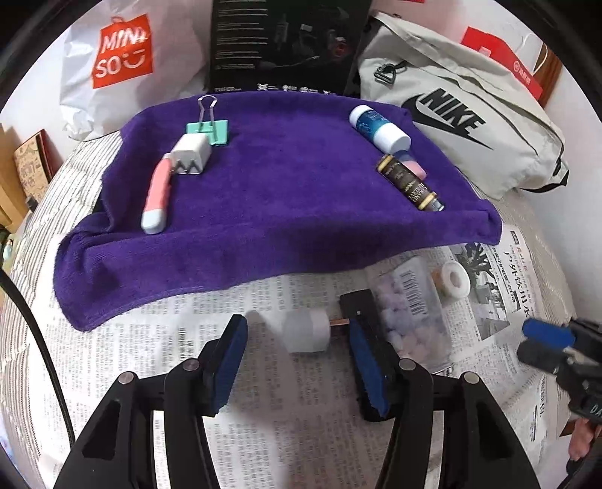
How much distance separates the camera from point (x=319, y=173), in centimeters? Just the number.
19.5
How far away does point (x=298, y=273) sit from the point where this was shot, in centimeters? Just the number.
14.8
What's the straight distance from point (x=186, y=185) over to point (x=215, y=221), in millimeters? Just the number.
51
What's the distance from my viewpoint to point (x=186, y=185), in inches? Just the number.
6.6
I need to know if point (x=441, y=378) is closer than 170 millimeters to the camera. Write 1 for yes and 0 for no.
1
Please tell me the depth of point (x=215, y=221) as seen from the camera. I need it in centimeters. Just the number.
15.3
